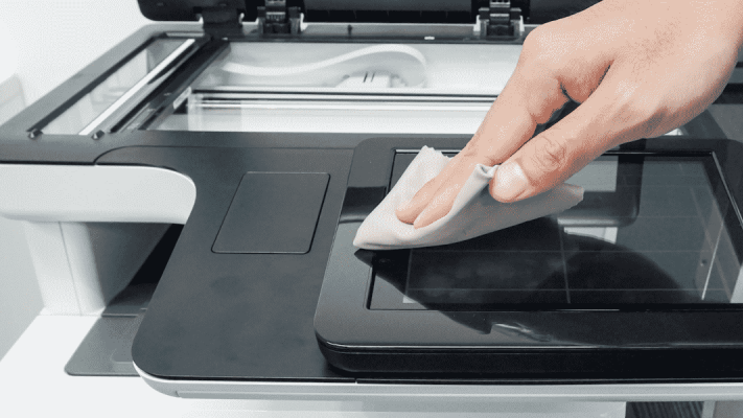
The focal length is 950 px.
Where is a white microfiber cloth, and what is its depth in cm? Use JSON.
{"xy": [461, 212], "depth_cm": 48.1}
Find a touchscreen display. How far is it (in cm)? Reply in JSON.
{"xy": [591, 250], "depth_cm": 54.1}
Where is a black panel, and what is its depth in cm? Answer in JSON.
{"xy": [574, 330], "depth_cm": 45.4}
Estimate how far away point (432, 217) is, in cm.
49.8
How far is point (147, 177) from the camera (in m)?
0.639
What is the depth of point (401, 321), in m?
0.458
